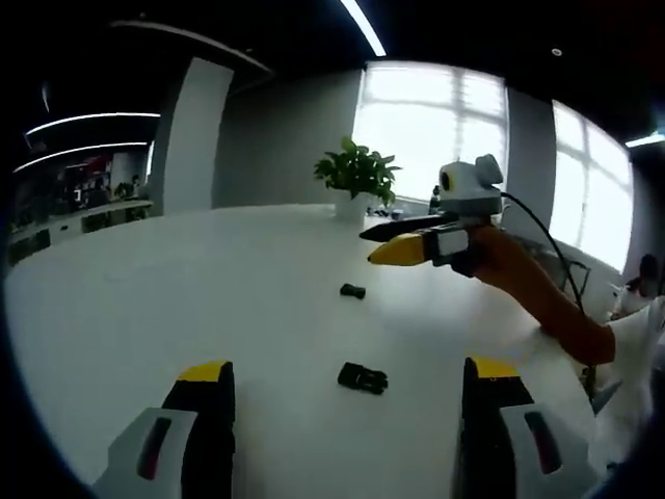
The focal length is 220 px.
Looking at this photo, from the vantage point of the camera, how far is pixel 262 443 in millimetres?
79

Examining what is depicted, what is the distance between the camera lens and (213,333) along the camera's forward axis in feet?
0.50

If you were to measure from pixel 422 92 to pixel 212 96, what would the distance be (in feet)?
8.22

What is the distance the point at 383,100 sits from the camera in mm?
2020

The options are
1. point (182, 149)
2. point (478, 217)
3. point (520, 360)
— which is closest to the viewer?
point (520, 360)

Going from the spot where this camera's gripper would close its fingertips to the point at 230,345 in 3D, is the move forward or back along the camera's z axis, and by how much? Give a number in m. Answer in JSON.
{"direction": "forward", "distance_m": 0.022}

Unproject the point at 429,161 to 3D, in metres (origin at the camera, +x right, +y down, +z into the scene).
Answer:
(0.925, -1.068, 2.030)

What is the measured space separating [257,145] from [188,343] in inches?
133.05

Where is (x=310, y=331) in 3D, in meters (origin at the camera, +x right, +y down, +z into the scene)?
(-0.028, 0.060, 0.183)

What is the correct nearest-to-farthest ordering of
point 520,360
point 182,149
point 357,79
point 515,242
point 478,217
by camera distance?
point 520,360 < point 515,242 < point 478,217 < point 182,149 < point 357,79

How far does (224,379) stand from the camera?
0.256ft

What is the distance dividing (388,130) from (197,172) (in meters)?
2.27

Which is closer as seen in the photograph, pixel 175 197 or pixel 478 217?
pixel 478 217

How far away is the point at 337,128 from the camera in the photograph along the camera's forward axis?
228.4 cm

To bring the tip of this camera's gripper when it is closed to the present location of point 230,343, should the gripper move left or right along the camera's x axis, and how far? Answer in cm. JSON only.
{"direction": "left", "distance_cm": 8.6}

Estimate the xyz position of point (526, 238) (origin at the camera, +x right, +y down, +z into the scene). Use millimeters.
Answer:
(1891, -245, 1668)

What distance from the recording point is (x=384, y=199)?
3.126ft

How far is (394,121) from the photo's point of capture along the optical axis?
80.90 inches

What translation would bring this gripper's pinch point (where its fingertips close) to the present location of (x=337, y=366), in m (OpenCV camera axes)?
(-0.001, 0.025, 0.022)

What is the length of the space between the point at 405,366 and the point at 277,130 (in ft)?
10.62

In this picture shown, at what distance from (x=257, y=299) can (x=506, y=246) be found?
0.898 ft

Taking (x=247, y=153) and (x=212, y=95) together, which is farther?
(x=247, y=153)

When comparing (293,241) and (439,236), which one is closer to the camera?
(439,236)

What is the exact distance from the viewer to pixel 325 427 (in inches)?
3.79

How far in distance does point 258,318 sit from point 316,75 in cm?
329.8

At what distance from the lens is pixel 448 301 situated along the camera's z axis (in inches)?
10.64

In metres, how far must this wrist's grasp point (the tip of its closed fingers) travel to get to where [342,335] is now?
0.06
